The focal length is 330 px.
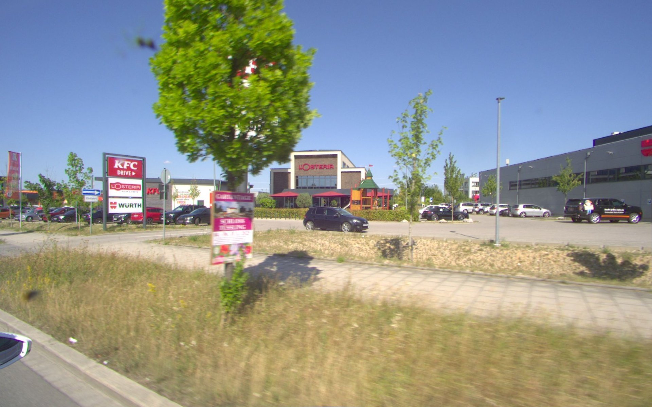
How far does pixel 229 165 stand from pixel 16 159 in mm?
36382

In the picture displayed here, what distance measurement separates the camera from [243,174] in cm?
425

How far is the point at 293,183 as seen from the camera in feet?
171

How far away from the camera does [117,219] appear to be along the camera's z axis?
32.2 meters

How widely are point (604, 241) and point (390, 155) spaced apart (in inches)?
427

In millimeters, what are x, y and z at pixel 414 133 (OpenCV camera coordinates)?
(2859, -2390, 10886)

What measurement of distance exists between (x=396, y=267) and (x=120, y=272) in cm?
588

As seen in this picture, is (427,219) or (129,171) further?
(427,219)

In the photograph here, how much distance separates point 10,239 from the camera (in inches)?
612

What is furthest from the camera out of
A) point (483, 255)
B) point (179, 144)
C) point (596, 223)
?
point (596, 223)

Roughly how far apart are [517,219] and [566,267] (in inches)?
981

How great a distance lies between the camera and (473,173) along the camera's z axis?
28962 millimetres

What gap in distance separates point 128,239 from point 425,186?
1262 cm

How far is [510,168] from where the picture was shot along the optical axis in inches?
1876

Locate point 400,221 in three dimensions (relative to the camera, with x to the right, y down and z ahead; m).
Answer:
(6.78, 1.10, 30.55)

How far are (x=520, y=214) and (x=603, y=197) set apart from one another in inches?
298

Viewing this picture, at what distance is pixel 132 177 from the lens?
20.7 metres

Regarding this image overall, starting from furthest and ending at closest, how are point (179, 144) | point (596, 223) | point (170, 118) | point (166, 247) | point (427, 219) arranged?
point (427, 219) > point (596, 223) > point (166, 247) > point (179, 144) > point (170, 118)

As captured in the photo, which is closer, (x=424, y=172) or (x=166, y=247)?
(x=424, y=172)

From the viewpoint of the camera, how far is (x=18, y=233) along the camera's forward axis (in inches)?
734

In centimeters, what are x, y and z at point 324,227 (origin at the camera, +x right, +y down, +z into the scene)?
(-11, 105, 2005)

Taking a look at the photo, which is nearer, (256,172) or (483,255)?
(256,172)

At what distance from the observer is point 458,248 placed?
14136 millimetres
